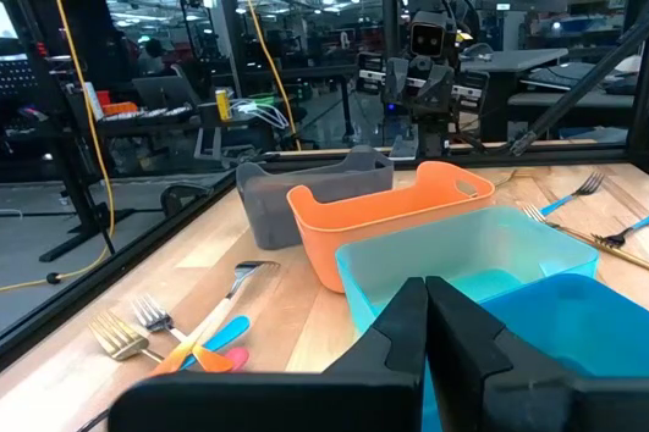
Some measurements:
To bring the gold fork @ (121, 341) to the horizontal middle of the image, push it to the right.
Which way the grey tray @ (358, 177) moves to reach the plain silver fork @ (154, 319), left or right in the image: left.
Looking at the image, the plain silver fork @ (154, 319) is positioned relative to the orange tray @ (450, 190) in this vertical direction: down.
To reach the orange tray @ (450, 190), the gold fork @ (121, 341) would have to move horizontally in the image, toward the right.
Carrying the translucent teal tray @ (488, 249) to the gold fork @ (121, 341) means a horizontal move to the left in the frame.
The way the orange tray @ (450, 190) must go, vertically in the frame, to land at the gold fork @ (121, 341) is down.
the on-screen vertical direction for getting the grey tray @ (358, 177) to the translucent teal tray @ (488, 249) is down
